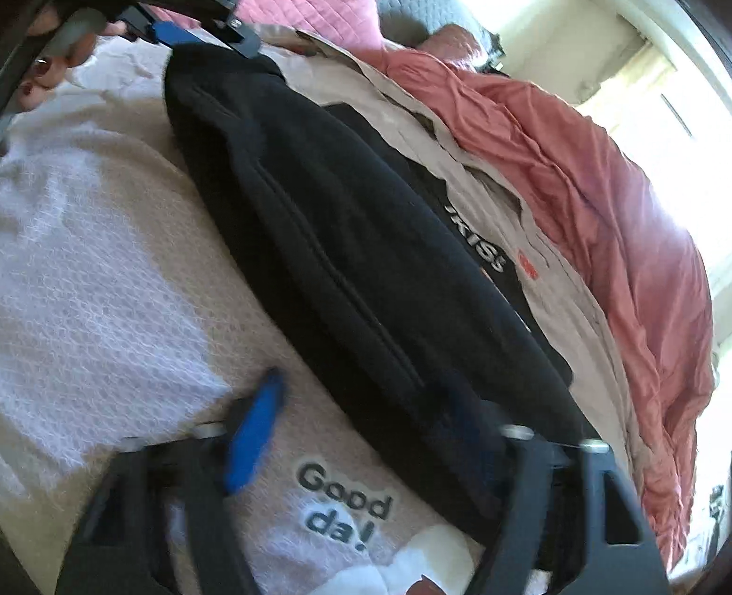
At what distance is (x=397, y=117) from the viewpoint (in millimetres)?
427

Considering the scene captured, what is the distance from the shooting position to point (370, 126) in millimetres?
256

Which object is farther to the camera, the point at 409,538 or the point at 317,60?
the point at 317,60

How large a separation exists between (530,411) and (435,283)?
0.080m

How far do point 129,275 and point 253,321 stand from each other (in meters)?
0.059

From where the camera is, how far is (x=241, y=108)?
0.135 m

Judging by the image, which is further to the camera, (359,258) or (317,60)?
(317,60)

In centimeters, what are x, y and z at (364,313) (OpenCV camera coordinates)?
(-0.1, 0.6, 11.6)

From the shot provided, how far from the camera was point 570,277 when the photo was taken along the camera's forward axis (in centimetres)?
43.8

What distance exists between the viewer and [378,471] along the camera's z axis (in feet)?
0.358

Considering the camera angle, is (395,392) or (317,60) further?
(317,60)

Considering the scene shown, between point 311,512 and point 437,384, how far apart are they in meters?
0.071

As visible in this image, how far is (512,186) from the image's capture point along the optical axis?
45.8 cm

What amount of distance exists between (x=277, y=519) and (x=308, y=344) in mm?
73

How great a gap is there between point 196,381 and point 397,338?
0.262ft

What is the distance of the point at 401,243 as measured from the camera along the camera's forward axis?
5.17 inches

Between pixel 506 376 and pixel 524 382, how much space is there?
0.012 meters

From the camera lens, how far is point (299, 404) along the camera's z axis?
0.107 m

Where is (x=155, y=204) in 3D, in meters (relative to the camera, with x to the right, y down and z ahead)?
(-0.103, -0.046, 0.109)

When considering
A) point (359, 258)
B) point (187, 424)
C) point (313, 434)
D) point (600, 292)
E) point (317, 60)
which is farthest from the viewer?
point (600, 292)

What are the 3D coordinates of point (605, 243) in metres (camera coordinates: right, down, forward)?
(0.502, -0.115, 0.443)

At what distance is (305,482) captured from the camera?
90 millimetres

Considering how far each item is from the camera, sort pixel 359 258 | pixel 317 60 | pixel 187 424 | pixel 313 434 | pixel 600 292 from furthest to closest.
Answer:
1. pixel 600 292
2. pixel 317 60
3. pixel 359 258
4. pixel 313 434
5. pixel 187 424
